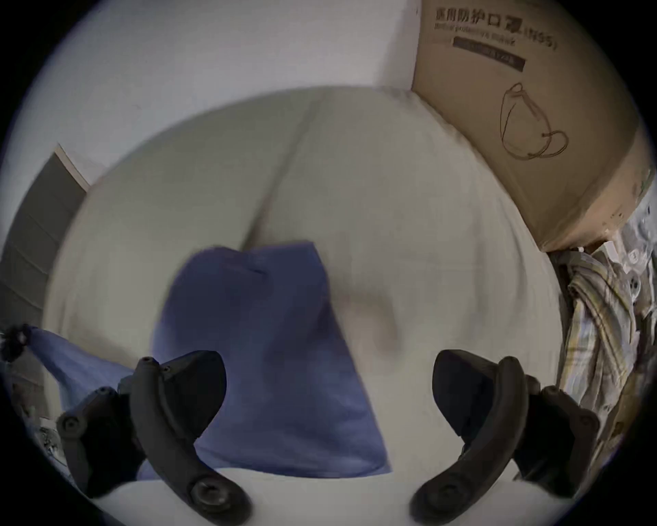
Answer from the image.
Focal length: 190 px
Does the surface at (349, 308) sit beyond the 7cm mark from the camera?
yes

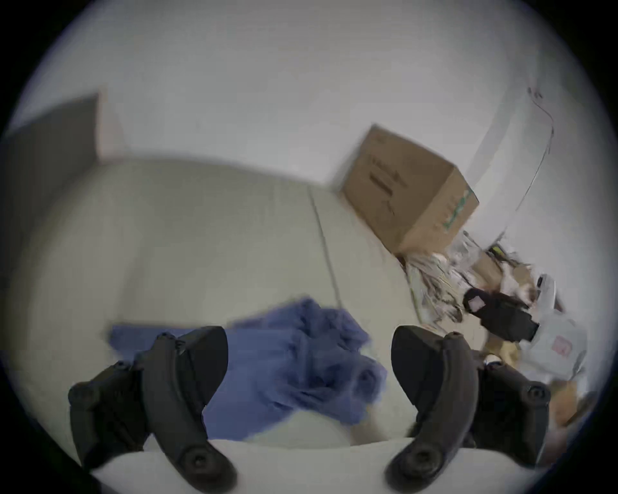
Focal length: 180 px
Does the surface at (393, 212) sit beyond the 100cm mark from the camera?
no

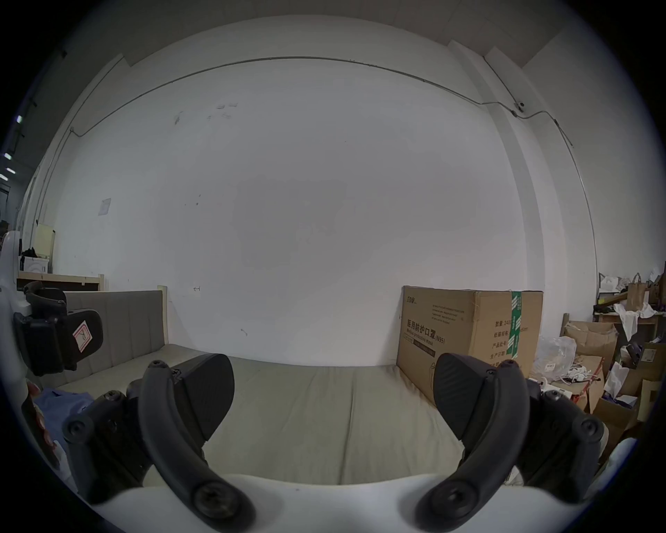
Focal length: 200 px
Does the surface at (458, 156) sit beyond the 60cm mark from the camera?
yes

